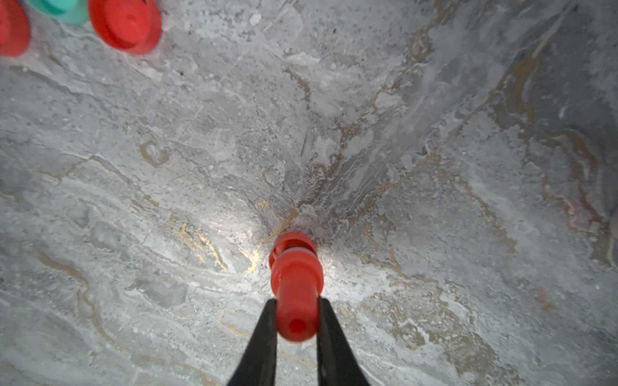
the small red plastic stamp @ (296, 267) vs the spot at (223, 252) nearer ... small red plastic stamp @ (296, 267)
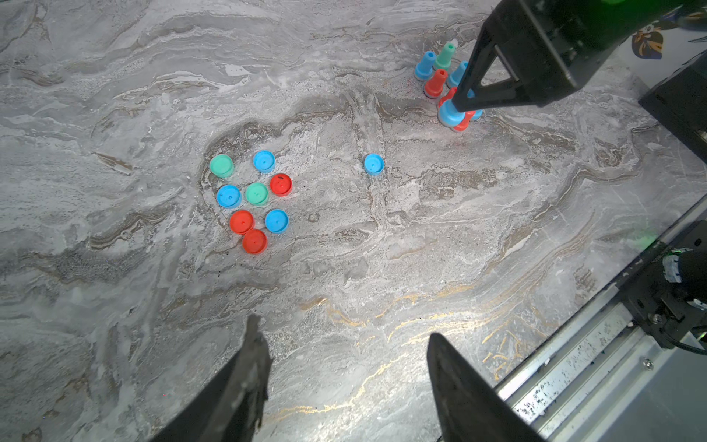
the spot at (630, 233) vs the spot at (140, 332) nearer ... spot at (140, 332)
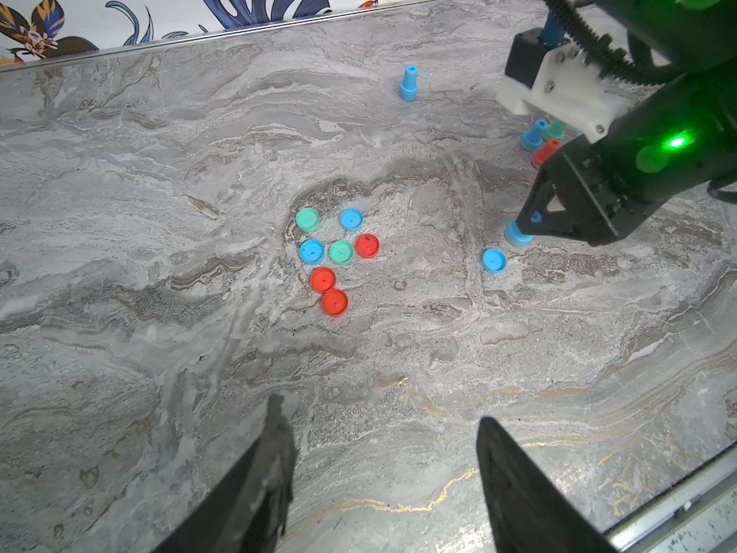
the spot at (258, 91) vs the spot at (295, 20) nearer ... spot at (258, 91)
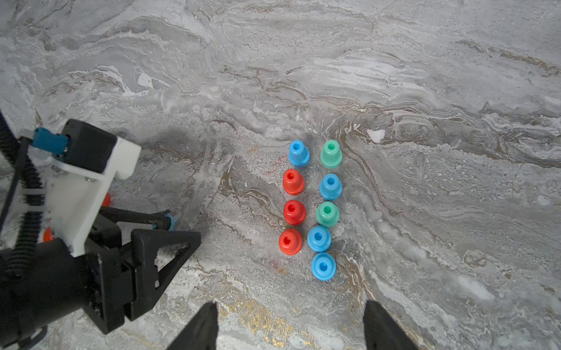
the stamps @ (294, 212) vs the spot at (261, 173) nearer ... stamps @ (294, 212)
